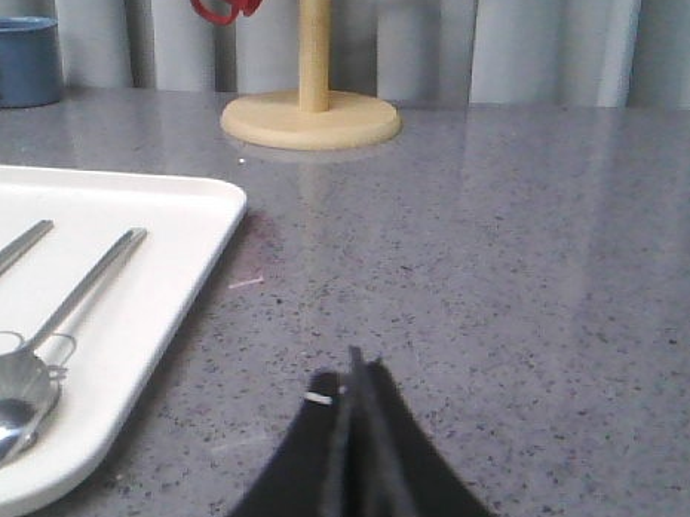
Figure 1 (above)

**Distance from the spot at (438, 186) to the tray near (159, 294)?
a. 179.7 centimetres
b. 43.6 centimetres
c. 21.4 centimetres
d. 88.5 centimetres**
c.

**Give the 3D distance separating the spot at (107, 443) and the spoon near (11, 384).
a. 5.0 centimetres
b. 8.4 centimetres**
a.

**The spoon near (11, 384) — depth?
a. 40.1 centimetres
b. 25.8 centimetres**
b.

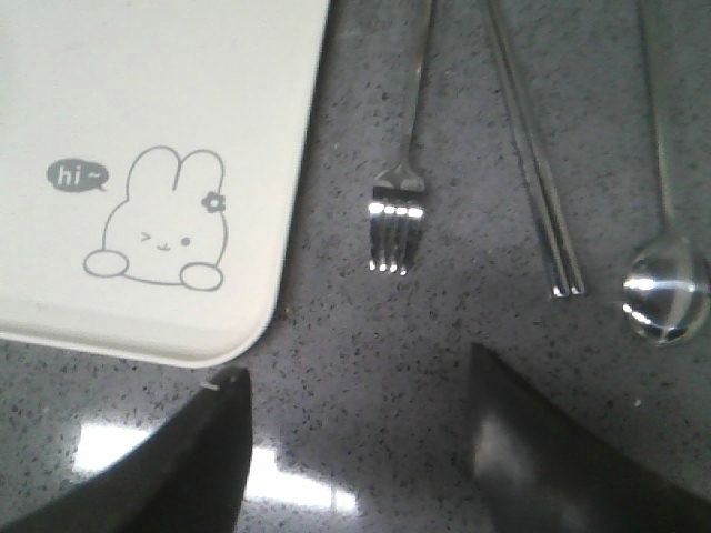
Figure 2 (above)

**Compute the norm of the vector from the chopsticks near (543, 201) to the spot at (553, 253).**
2.5 centimetres

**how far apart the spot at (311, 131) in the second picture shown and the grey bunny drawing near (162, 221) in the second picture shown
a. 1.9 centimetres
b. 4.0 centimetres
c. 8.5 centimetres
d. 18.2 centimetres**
c.

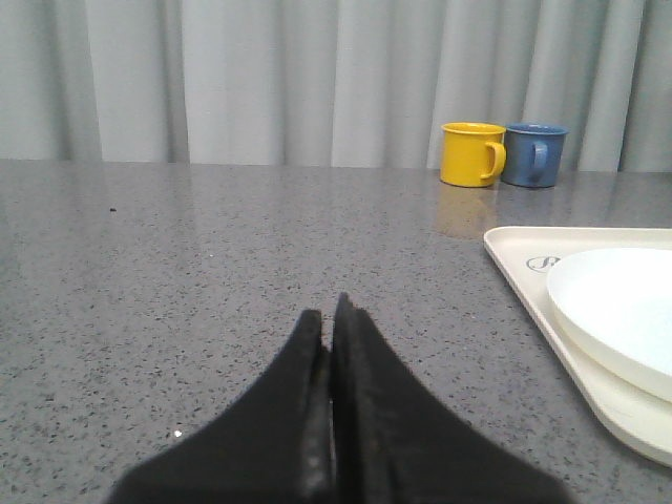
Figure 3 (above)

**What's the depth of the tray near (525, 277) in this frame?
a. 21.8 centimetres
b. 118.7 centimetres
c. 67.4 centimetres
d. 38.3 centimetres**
d.

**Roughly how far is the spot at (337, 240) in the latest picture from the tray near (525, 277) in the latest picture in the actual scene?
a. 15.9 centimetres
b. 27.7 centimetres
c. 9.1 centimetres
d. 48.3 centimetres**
a.

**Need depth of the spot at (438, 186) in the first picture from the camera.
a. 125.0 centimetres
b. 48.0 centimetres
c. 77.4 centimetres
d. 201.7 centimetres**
b.

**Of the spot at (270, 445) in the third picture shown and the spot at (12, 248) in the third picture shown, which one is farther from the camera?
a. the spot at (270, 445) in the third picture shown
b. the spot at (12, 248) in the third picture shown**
b.

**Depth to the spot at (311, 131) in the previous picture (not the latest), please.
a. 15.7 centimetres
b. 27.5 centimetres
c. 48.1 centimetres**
b.

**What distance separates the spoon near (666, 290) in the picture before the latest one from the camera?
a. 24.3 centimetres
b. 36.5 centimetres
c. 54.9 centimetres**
a.

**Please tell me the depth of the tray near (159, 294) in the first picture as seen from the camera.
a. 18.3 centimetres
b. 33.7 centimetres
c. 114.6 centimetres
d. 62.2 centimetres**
b.

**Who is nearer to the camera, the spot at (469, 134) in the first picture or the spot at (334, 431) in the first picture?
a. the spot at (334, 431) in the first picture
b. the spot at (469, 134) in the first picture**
a.

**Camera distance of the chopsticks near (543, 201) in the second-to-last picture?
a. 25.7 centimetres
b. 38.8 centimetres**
a.

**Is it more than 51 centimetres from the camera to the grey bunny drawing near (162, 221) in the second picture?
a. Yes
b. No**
b.

